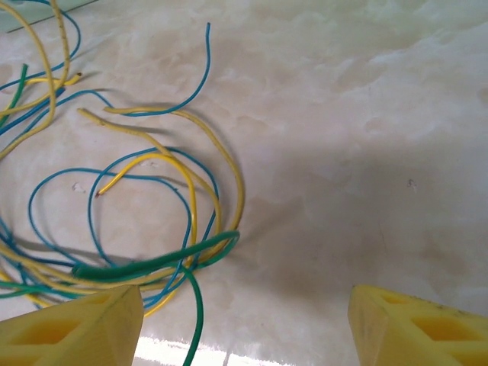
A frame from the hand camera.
Determine if the end effector, advanced 10 centimeters along its pointing direction, would still be short of the pale mint perforated plastic basket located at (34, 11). Return a boolean. true
Which way is the pale mint perforated plastic basket from the gripper, left or right? left
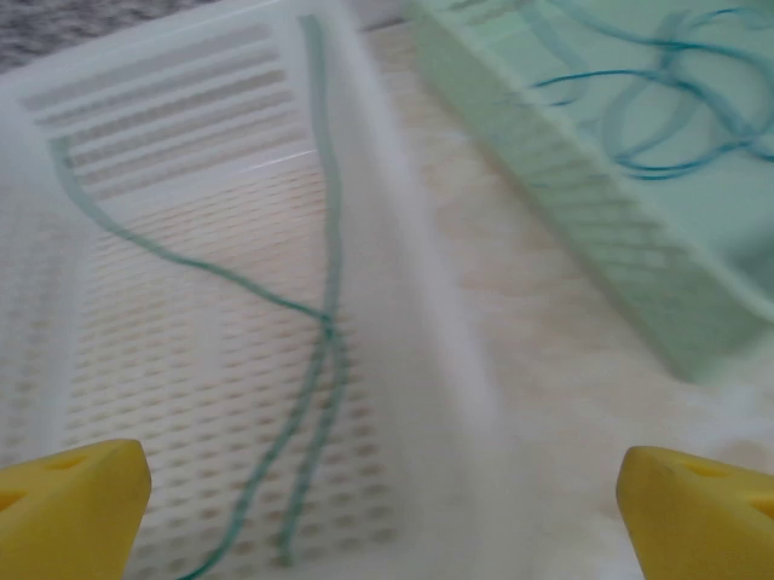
Determine if the end effector, advanced 16 centimeters along its pointing direction, would still be short of the white perforated basket located at (182, 111). Return a boolean. true
Which way is the pale mint perforated plastic basket located at (679, 248) from the gripper, left or right? right
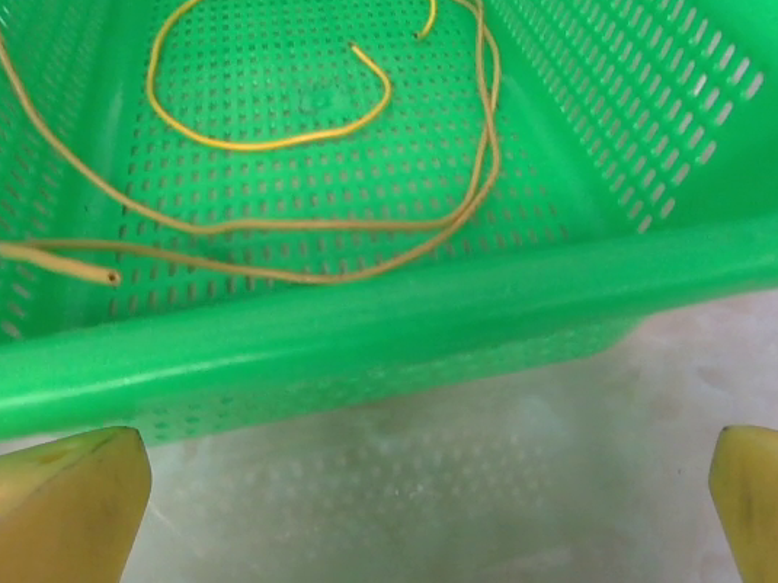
Determine if the end effector, advanced 5 centimeters along its pointing direction, would still be short of the green basket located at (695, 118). Return a boolean. true
Which way is the green basket from the gripper, left or right? right
